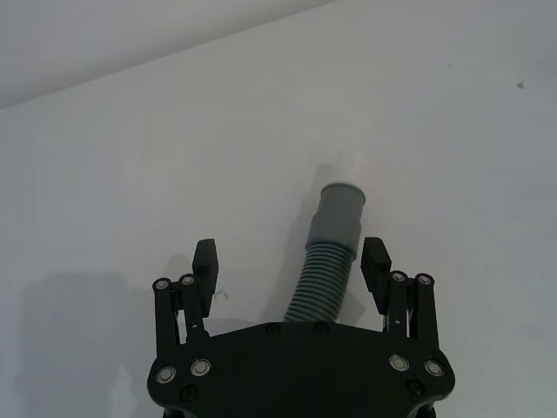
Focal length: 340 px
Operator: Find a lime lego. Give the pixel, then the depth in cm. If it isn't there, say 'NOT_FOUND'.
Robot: NOT_FOUND
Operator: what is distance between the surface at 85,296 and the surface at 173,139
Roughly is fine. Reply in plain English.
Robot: I'd say 14 cm.
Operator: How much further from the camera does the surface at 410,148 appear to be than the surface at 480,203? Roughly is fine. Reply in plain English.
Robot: Depth difference is 3 cm.
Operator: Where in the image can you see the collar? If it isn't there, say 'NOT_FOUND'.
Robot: 341,207
